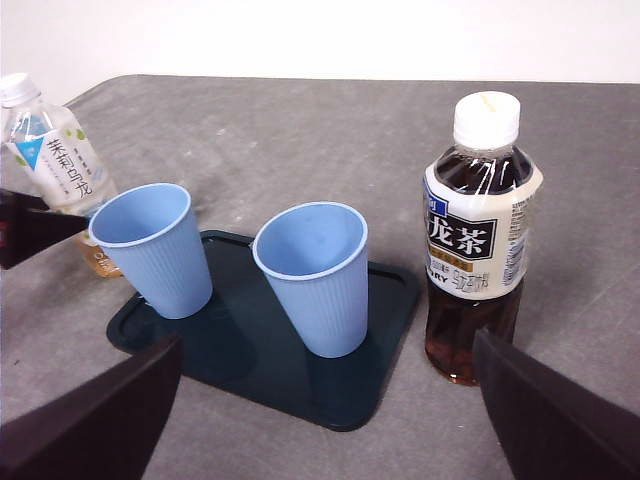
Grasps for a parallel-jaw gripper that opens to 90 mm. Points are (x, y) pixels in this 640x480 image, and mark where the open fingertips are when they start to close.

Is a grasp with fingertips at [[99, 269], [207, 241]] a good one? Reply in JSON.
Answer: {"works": true}

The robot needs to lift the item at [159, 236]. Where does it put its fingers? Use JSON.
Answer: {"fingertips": [[107, 270], [201, 214]]}

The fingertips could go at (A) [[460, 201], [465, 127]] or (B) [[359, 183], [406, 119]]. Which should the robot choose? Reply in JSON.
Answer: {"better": "A", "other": "misses"}

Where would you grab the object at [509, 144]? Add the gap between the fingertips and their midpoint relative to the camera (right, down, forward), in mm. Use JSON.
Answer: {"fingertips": [[421, 172], [562, 157]], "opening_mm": 69, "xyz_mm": [83, -38, 230]}

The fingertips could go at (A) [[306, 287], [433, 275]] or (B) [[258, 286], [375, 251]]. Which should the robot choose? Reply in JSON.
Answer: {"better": "B", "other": "slips"}

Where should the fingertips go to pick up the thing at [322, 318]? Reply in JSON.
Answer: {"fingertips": [[257, 280], [375, 250]]}

